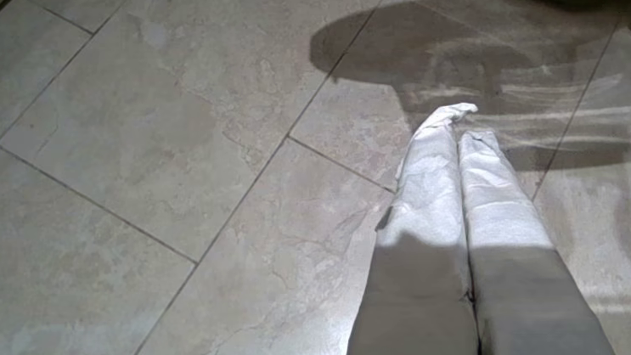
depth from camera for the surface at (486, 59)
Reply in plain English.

From the viewpoint of this photo, the surface at (486, 59) is 81.3 cm away.

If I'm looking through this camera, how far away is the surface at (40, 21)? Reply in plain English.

The surface at (40, 21) appears at a camera distance of 91.4 cm.

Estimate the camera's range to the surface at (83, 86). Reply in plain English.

From where the picture was taken, the surface at (83, 86) is about 86.0 cm away.

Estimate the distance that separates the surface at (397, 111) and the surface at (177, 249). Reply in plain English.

distance from the surface at (397, 111) to the surface at (177, 249) is roughly 35.4 cm

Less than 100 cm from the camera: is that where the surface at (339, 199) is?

yes

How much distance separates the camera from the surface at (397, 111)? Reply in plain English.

The depth of the surface at (397, 111) is 79.8 cm.

